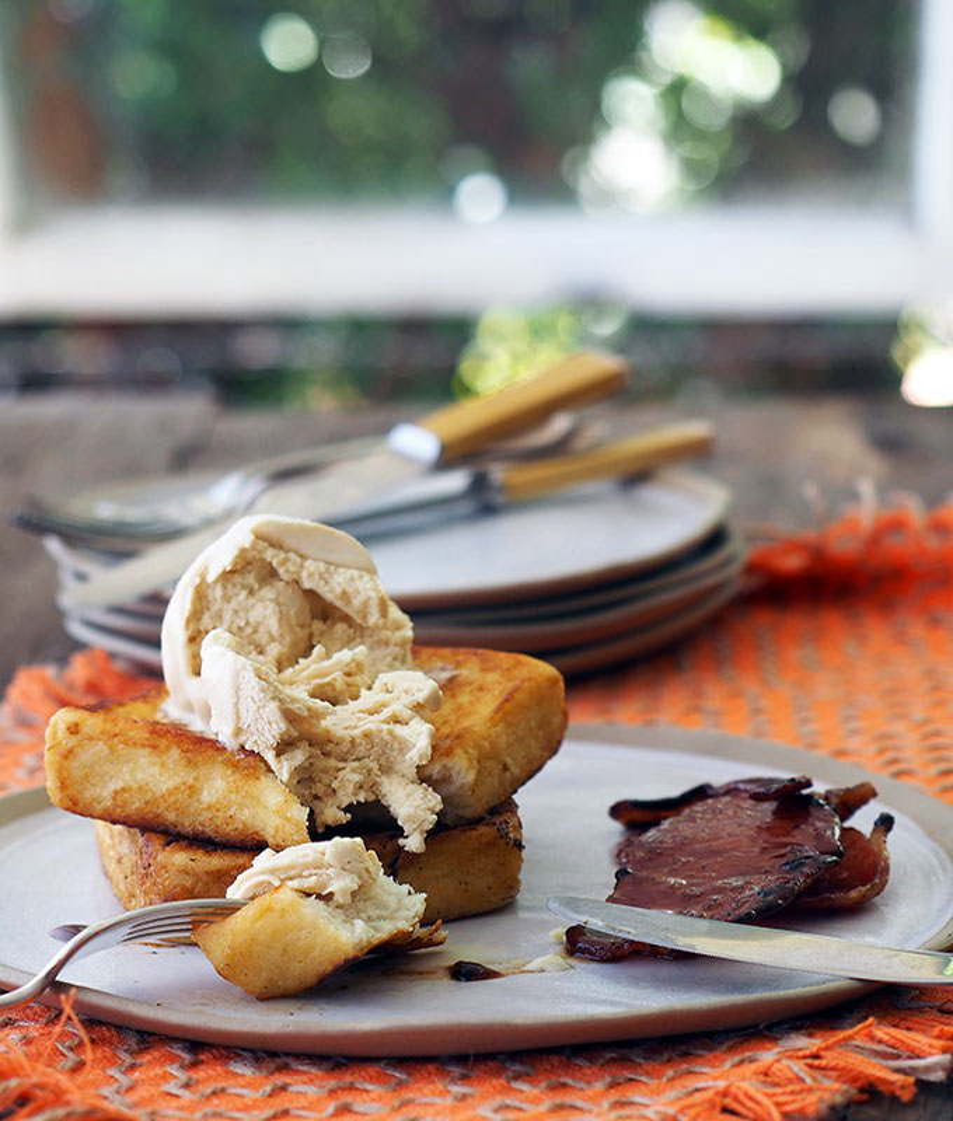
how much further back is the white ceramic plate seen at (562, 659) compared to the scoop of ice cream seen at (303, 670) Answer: 0.165 meters farther.
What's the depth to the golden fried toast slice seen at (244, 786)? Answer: Somewhere near 0.513 meters.
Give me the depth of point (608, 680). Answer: Around 0.717 meters.
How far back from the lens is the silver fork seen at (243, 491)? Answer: Around 0.756 meters.
